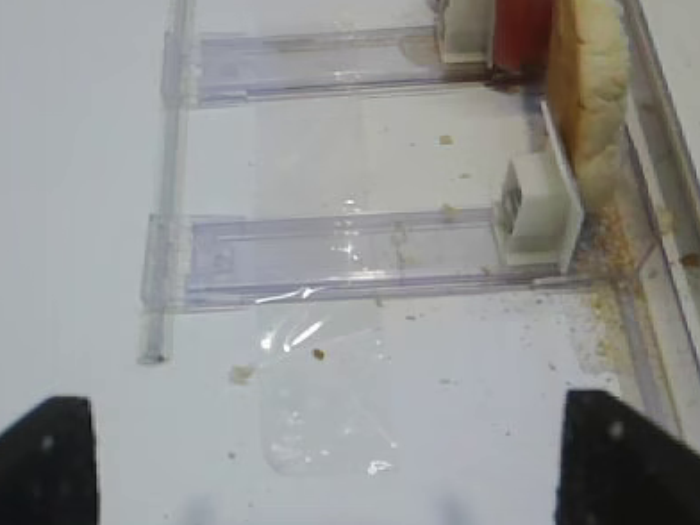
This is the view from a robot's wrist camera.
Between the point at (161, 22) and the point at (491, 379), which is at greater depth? The point at (161, 22).
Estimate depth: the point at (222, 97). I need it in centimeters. Roughly 40.4 cm.
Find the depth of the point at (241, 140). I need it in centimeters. Roughly 38.9 cm.
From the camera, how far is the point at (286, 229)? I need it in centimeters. Roughly 36.2 cm.
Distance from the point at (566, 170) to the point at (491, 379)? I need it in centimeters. Roughly 8.0 cm.
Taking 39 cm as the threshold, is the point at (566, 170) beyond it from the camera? Nope.
